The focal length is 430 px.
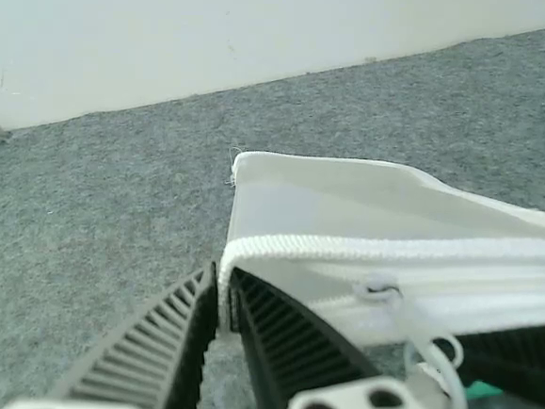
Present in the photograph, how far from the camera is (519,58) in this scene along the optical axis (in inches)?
12.93

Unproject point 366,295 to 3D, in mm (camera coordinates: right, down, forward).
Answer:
(31, 29, 141)

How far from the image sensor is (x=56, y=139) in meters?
0.359

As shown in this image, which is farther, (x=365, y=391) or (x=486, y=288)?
(x=486, y=288)

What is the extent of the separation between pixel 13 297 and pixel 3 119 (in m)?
0.213

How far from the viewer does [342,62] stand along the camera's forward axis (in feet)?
1.255

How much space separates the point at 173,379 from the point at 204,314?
0.106ft

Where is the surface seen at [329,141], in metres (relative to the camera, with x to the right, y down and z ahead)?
(0.041, -0.045, 0.307)

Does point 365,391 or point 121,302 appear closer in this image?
point 365,391

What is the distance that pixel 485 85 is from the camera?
31.4 centimetres

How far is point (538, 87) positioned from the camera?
0.306 meters

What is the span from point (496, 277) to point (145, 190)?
243 millimetres

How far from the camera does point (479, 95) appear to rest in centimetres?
30.8

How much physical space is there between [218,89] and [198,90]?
1.9 centimetres

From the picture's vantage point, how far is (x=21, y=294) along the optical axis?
25.4 centimetres

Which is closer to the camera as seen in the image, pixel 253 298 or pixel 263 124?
pixel 253 298

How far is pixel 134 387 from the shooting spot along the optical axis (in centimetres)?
7.7

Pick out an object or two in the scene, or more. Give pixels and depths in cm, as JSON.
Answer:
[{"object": "pale wall", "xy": [198, 29], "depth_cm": 36.7}]
